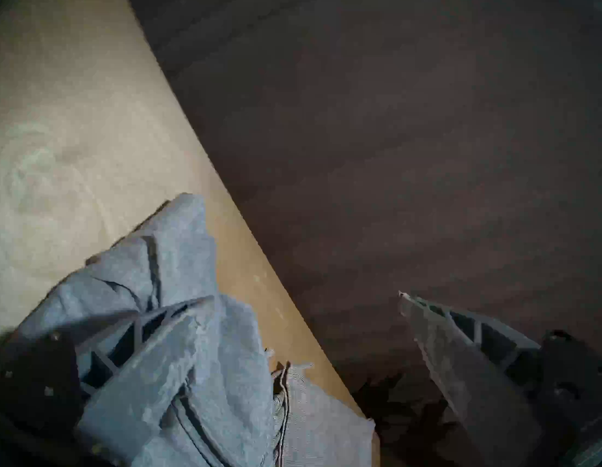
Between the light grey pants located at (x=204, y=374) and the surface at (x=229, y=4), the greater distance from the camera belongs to the surface at (x=229, y=4).
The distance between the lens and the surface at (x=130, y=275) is 15.6 centimeters.
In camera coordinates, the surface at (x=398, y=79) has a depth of 66.6 centimeters.
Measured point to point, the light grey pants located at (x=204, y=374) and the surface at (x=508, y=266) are 110.5 centimeters apart.
